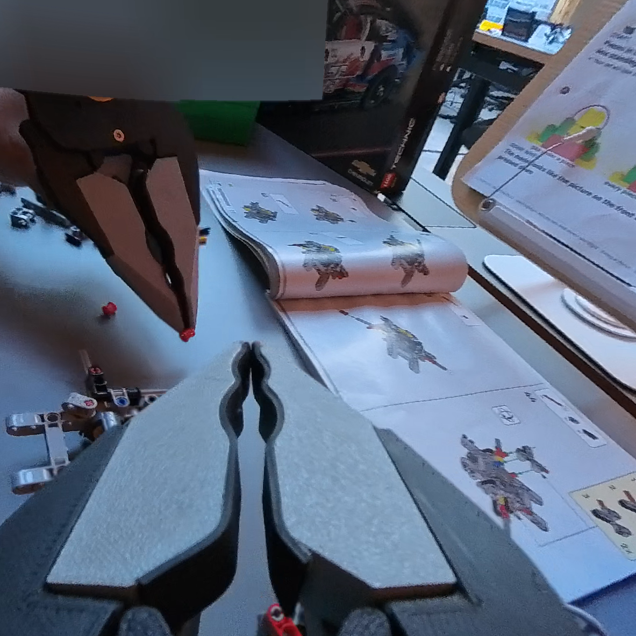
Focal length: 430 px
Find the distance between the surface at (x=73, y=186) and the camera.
22 centimetres.
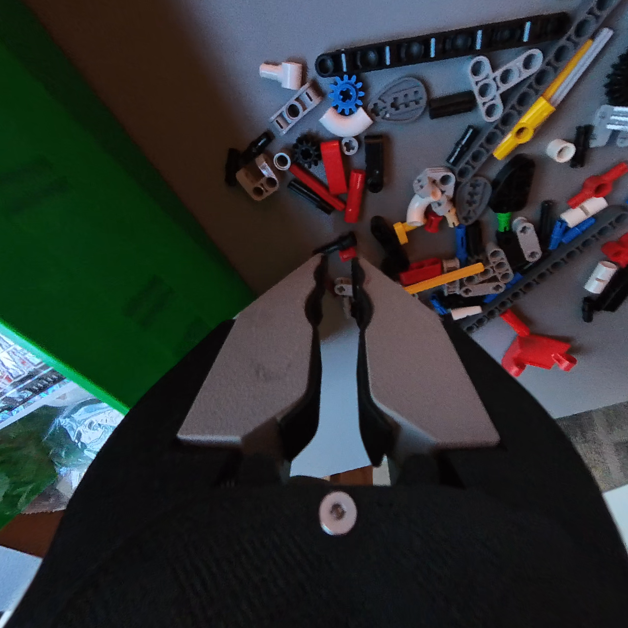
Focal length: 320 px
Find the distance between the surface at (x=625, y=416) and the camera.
141 centimetres.
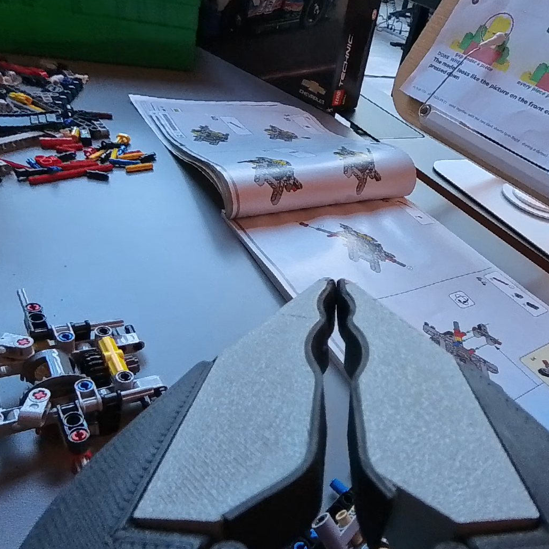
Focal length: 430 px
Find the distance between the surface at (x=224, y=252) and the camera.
33 centimetres.
